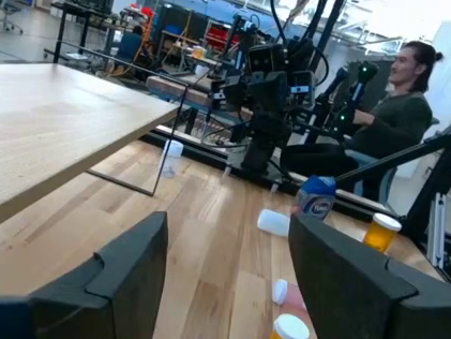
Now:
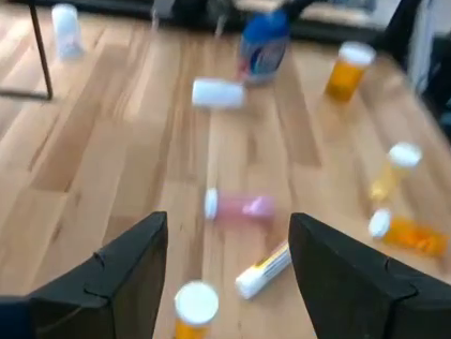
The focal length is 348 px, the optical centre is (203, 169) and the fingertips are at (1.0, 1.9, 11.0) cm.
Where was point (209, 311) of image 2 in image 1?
[305, 333]
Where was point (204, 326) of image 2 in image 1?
out of view
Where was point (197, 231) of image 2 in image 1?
[267, 309]
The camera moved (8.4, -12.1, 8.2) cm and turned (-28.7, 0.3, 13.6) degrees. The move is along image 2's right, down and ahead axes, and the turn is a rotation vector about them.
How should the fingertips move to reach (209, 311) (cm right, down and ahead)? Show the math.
In image 1: (305, 333)
Lens distortion: small
Without the rotation = (305, 333) rotated by (28.7, -0.3, -13.6) degrees = (308, 124)
Disparity in y = 124 - 311 = -187 px
Pixels from centre = 124 - 169 = -45 px
Depth = (focal length · move down - pixels from centre · move ahead) / disparity = (348 · (-12.1) - (-45) · 8.2) / (-187) = (-4210.8 - (-369)) / (-187) = -3841.8 / (-187) = 20.5 cm
Right of the camera = (x - centre x) · depth / focal length = (209 - 203) · 20.5 / 348 = 0.4 cm
Down from the camera = (y - centre y) · depth / focal length = (311 - 169) · 20.5 / 348 = 8.4 cm
From the fingertips = (right, down, depth) - fingertips = (0.4, 8.4, 20.5) - (1.0, 1.9, 11.0) = (-0.6, 6.5, 9.5) cm
Would the fingertips close on that exact spot? no
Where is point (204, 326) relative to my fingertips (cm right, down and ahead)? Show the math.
In image 1: out of view, so can't triangulate
Estimated depth ≈ 20.9 cm
Right of the camera = (x - centre x) · depth / focal length = (204 - 203) · 20.9 / 348 = 0.1 cm
Down from the camera = (y - centre y) · depth / focal length = (326 - 169) · 20.9 / 348 = 9.4 cm
From the fingertips = (right, down, depth) - fingertips = (0.1, 9.4, 20.9) - (1.0, 1.9, 11.0) = (-0.9, 7.5, 9.9) cm
Would the fingertips close on that exact spot? no
